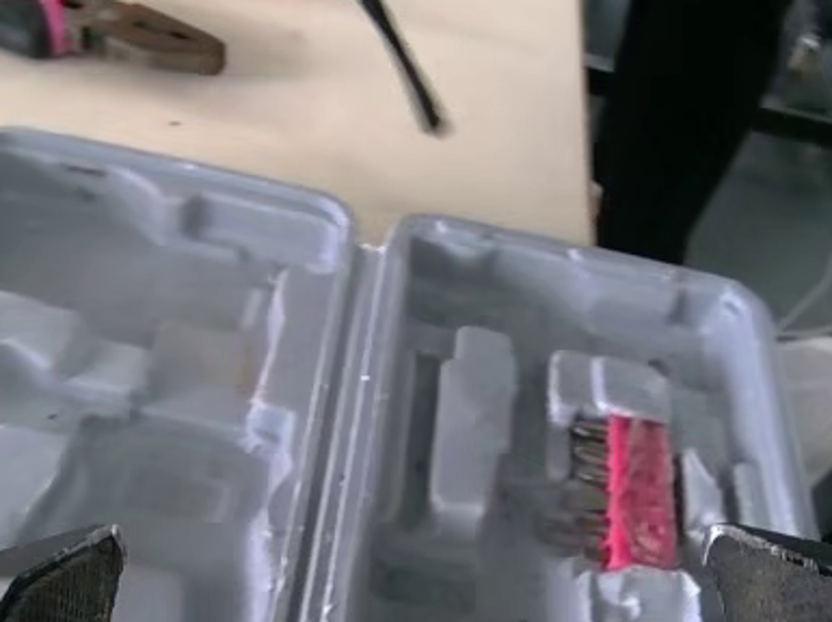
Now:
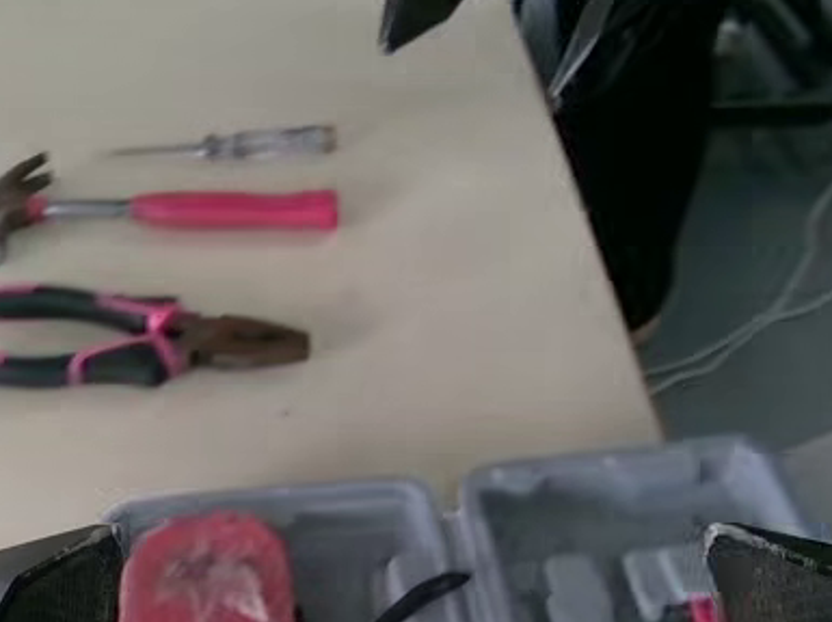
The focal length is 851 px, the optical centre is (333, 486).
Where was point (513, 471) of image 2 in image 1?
[458, 230]
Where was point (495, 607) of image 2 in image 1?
[379, 344]
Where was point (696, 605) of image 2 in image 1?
[614, 422]
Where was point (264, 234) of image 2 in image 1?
out of view
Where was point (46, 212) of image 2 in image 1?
out of view
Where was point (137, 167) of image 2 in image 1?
out of view
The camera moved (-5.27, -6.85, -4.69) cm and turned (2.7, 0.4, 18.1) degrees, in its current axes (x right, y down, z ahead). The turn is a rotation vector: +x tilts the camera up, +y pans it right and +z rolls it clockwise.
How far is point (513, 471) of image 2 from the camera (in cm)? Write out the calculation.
Same point in image 1: (458, 230)
Lens distortion: small
Corrected for the turn = (458, 230) rotated by (-2.7, -0.4, -18.1) degrees = (372, 248)
Shift in y = 248 − 471 = -223 px
Pixels from centre = 248 − 486 = -238 px
Depth = (focal length × move down − pixels from centre × move ahead) / shift = (851 × (-6.85) − (-238) × (-4.69)) / (-223) = (-5829.35 − 1116.22) / (-223) = -6945.57 / (-223) = 31.1 cm
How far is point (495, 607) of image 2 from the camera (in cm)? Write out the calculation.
Same point in image 1: (379, 344)
Lens distortion: small
Corrected for the turn = (379, 344) rotated by (-2.7, -0.4, -18.1) degrees = (333, 378)
Shift in y = 378 − 607 = -229 px
Pixels from centre = 378 − 486 = -108 px
Depth = (focal length × move down − pixels from centre × move ahead) / shift = (851 × (-6.85) − (-108) × (-4.69)) / (-229) = (-5829.35 − 506.52) / (-229) = -6335.87 / (-229) = 27.7 cm
